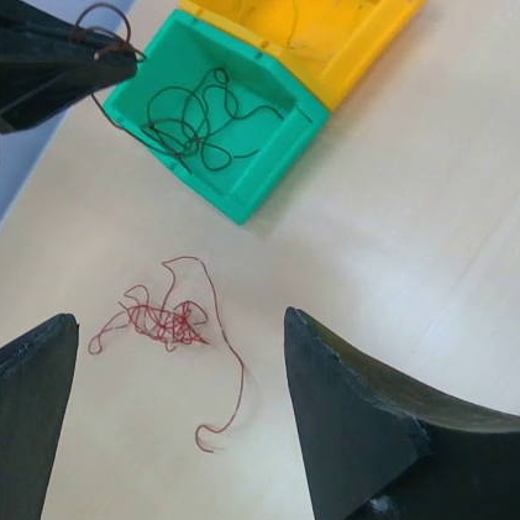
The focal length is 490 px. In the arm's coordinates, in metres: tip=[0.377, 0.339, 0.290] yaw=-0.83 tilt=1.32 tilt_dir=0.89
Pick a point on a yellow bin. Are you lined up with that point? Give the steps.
Yellow bin: at (324, 16)
Where the gripper would land, going straight down: (374, 403)
Gap right in the picture: about 0.014 m, ignoring height (the point only appears left of the landing spot because of the viewpoint)
Gap up in the picture: about 0.345 m
Picture right, in the arm's axes = (cos(yaw), sin(yaw)) = (cos(-0.83), sin(-0.83)) = (0.675, -0.738)
Picture up, in the arm's axes = (-sin(yaw), cos(yaw)) = (0.738, 0.675)
Move = gap right * picture right + gap up * picture up = 0.014 * (0.675, -0.738) + 0.345 * (0.738, 0.675) = (0.264, 0.223) m
New position = tip + move = (0.377, 0.339) + (0.264, 0.223) = (0.641, 0.562) m
Length of the move = sqrt(0.264^2 + 0.223^2) = 0.346 m
Lined up (within 0.02 m)? 0.346 >= 0.02, so no
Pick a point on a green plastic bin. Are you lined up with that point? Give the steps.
Green plastic bin: at (189, 52)
Where the gripper would land, going straight down: (374, 403)
Gap right in the picture: about -0.111 m
Gap up in the picture: about 0.335 m
Picture right, in the arm's axes = (cos(yaw), sin(yaw)) = (cos(-0.83), sin(-0.83)) = (0.675, -0.738)
Picture up, in the arm's axes = (-sin(yaw), cos(yaw)) = (0.738, 0.675)
Move = gap right * picture right + gap up * picture up = -0.111 * (0.675, -0.738) + 0.335 * (0.738, 0.675) = (0.172, 0.308) m
New position = tip + move = (0.377, 0.339) + (0.172, 0.308) = (0.549, 0.647) m
Length of the move = sqrt(0.172^2 + 0.308^2) = 0.353 m
Lined up (within 0.02 m)? 0.353 >= 0.02, so no
